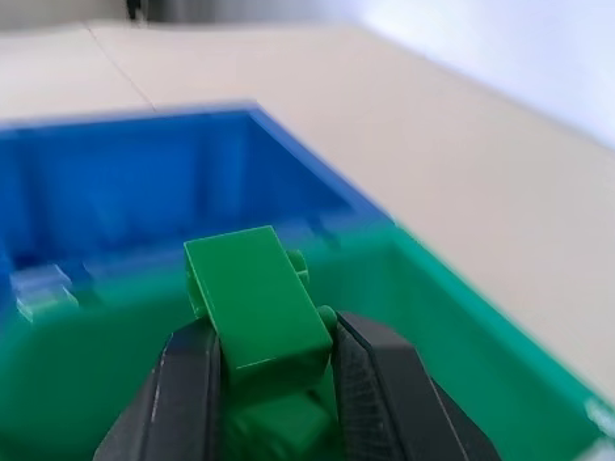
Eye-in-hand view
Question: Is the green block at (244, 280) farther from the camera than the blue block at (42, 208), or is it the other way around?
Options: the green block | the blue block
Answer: the blue block

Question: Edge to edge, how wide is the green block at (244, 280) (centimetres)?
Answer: 1.8 cm

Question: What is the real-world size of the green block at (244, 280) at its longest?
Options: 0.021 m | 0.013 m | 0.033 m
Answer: 0.033 m

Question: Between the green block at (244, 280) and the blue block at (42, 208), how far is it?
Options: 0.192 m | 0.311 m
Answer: 0.192 m

